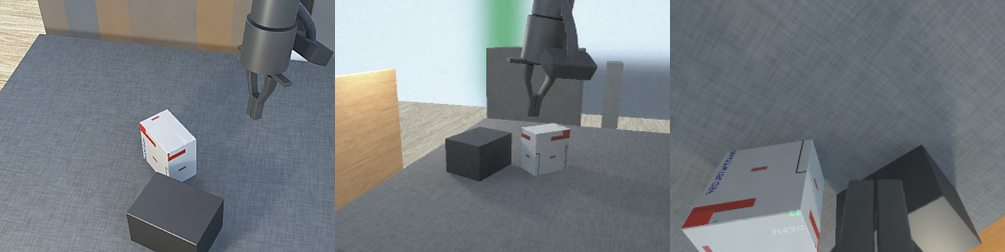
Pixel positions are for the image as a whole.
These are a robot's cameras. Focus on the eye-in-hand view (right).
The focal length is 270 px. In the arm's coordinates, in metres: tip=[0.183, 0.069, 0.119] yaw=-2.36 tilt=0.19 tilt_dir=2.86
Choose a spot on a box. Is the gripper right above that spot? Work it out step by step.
Box: at (760, 207)
Where the gripper would land: (858, 67)
Error right in the picture ≈ -0.079 m
Error up in the picture ≈ -0.074 m
Picture right, in the arm's axes = (cos(yaw), sin(yaw)) = (cos(-2.36), sin(-2.36)) = (-0.710, -0.704)
Picture up, in the arm's axes = (-sin(yaw), cos(yaw)) = (0.704, -0.710)
Move = error right × picture right + error up × picture up = -0.079 × (-0.710, -0.704) + (-0.074) × (0.704, -0.710) = (0.004, 0.108) m
Target = tip + move = (0.183, 0.069) + (0.004, 0.108) = (0.187, 0.177) m
Distance to move = √(0.004² + 0.108²) = 0.108 m
Lined up (within 0.02 m)? 0.108 ≥ 0.02, so no
